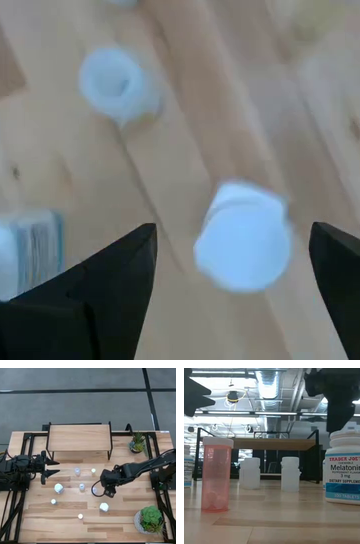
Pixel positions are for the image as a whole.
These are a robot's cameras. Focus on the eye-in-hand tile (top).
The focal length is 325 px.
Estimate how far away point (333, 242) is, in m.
0.09
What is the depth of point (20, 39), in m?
0.22
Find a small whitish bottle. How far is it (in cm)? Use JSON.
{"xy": [243, 248], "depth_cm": 13.8}
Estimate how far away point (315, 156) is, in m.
0.22
